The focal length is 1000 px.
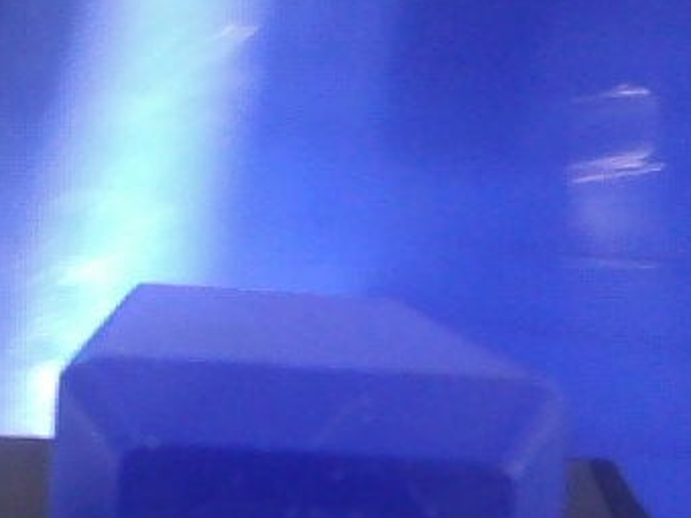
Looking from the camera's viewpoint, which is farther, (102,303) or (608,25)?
(608,25)

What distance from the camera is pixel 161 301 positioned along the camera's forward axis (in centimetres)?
11.3

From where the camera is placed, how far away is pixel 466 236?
1.038ft

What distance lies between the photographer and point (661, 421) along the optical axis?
0.30 m

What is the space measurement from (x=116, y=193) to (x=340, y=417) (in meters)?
0.25

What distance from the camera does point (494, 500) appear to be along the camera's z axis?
7.7 centimetres

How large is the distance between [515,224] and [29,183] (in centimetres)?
15.3

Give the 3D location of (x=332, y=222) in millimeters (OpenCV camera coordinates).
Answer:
(-4, -11, 317)

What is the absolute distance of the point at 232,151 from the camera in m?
0.32

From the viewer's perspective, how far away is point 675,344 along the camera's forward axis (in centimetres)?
30.6

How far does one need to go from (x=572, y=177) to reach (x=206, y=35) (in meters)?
0.13

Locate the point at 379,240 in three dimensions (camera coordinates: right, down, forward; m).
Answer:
(0.010, -0.006, 0.315)

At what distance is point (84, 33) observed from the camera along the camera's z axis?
0.34 meters

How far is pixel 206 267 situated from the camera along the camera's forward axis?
1.013 feet

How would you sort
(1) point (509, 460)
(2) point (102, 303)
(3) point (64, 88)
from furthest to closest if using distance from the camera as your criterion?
1. (3) point (64, 88)
2. (2) point (102, 303)
3. (1) point (509, 460)

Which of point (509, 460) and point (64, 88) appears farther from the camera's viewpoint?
point (64, 88)

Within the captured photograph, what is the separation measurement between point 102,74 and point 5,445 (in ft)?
0.81

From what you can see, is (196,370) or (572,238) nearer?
(196,370)

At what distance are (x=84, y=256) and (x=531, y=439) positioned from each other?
248 millimetres

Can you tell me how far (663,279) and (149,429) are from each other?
0.26 meters

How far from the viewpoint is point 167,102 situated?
1.079ft

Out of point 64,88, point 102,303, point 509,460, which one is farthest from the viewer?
point 64,88

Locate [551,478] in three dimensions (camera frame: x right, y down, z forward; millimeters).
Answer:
(16, 18, 82)
